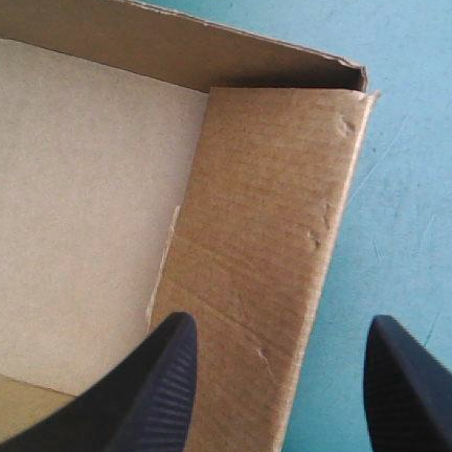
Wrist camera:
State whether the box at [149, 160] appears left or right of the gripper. left
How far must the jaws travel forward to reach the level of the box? 6.5 inches
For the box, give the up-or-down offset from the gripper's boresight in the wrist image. up by 0.1 inches
